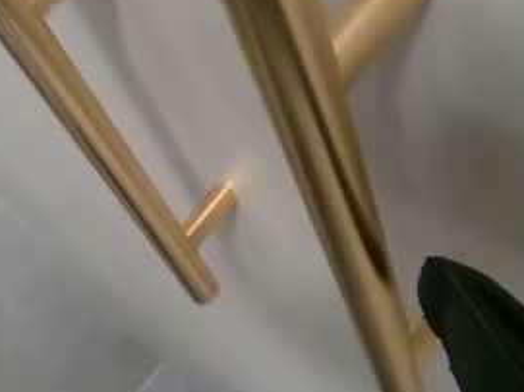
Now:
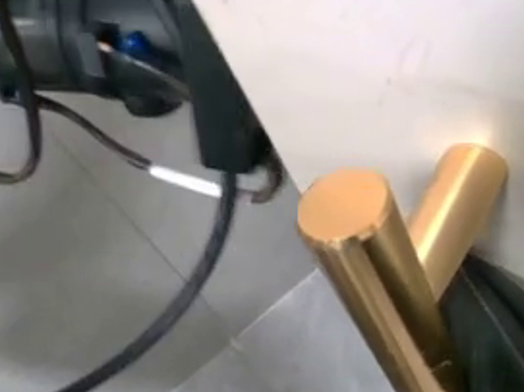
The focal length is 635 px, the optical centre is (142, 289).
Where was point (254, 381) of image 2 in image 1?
out of view
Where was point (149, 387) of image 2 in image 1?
out of view
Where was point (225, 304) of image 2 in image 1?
out of view
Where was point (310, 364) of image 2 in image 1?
out of view
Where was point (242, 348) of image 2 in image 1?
out of view
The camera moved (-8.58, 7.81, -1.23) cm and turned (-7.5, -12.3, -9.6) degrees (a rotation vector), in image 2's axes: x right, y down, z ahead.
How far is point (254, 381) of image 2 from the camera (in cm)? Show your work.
Match in image 1: out of view, so can't triangulate
Estimated depth: about 89.2 cm
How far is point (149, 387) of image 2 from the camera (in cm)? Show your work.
Match in image 1: out of view, so can't triangulate
Estimated depth: about 91.9 cm
